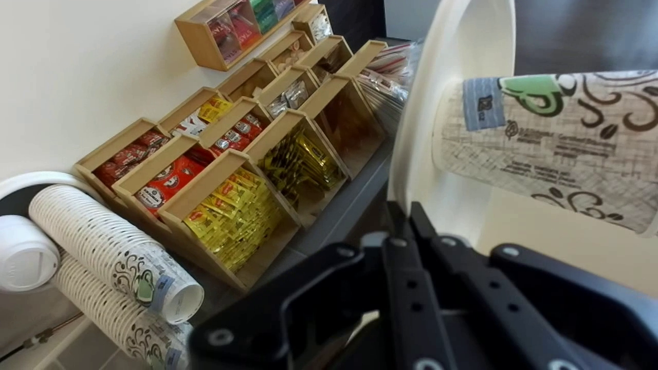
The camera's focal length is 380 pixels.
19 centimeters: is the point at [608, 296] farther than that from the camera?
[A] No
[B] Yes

[A]

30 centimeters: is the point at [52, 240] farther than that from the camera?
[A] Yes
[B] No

[A]

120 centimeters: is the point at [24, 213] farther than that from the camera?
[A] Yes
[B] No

[B]

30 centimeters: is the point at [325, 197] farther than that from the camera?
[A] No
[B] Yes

[B]

